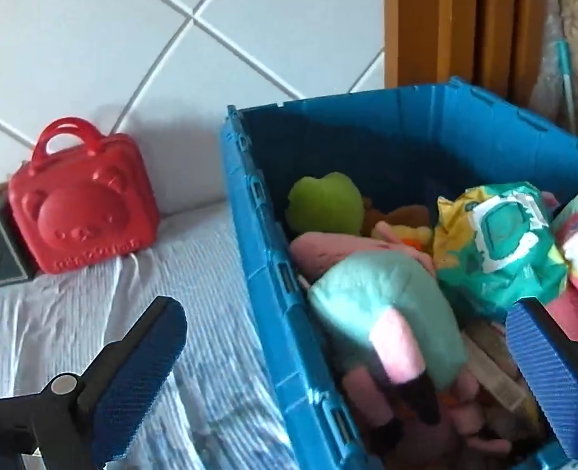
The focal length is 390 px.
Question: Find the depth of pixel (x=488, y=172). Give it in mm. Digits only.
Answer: 552

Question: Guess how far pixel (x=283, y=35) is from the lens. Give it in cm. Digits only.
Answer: 79.4

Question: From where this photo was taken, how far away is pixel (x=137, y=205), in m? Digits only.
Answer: 0.733

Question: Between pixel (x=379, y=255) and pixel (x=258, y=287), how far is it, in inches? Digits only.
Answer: 3.5

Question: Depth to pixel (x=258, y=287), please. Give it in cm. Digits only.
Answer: 27.6

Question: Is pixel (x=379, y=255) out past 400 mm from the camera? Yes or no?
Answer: no

